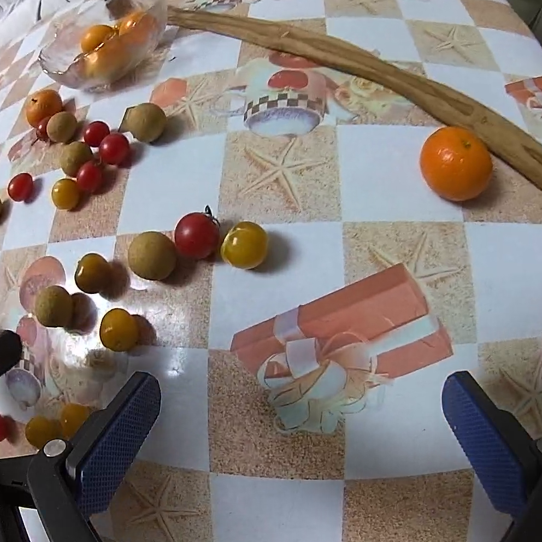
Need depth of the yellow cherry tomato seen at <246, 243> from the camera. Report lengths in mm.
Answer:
roughly 149 mm
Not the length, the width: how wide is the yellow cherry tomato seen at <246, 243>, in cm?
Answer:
roughly 2.1 cm
